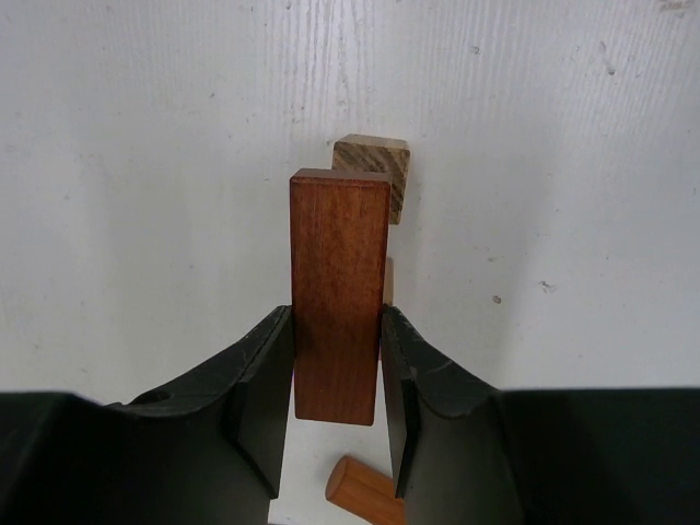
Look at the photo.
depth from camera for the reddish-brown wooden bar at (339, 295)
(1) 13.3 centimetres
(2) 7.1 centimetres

1

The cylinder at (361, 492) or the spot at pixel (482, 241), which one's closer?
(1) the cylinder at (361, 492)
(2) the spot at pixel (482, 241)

2

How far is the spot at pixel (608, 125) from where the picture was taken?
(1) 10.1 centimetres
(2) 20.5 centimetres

2

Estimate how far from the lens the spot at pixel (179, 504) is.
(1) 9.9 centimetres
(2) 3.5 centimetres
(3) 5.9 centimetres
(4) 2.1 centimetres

3

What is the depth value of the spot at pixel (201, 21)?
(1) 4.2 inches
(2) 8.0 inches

2

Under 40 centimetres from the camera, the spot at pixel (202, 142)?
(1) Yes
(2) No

1

